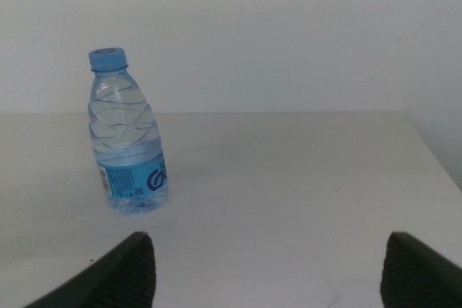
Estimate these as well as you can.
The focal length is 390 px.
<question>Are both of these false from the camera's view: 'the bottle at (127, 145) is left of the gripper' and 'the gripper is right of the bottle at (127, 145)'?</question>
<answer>No</answer>
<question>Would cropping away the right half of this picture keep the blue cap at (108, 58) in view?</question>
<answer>Yes</answer>
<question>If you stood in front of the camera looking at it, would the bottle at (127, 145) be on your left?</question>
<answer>No</answer>
